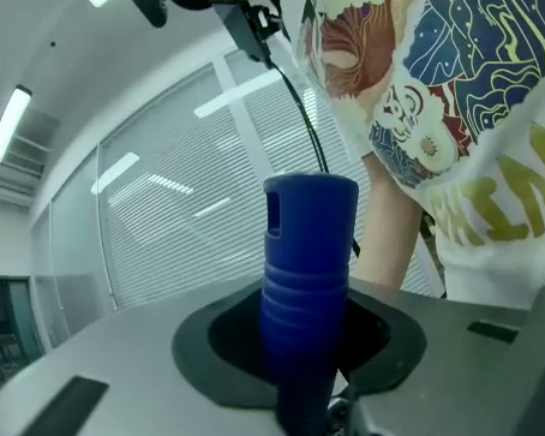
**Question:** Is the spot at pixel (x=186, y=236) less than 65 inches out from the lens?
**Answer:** yes

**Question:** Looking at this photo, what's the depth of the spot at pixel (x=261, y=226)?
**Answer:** 32.7 inches

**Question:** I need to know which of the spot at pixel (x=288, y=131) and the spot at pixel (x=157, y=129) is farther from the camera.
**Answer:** the spot at pixel (x=157, y=129)

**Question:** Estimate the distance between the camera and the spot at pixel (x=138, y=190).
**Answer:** 40.2 inches

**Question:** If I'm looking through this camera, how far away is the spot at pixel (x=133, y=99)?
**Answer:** 44.3 inches

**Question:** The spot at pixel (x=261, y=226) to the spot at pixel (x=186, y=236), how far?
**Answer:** 15.9 inches

